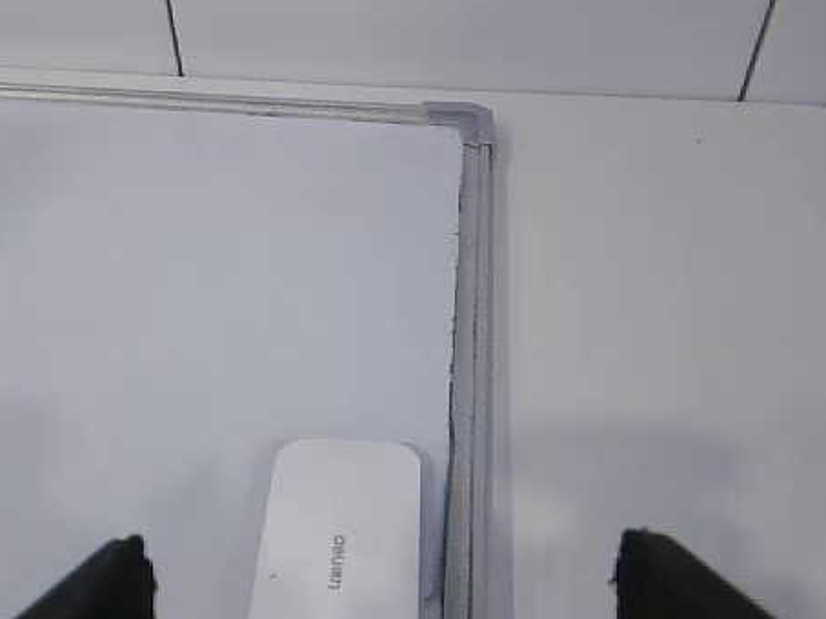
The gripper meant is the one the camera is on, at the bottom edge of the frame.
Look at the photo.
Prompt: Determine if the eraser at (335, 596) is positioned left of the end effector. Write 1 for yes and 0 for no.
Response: 1

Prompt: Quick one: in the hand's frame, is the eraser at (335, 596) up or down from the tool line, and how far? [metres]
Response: Down: 0.140 m.

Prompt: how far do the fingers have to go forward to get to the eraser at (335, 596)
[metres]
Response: Approx. 0.187 m.

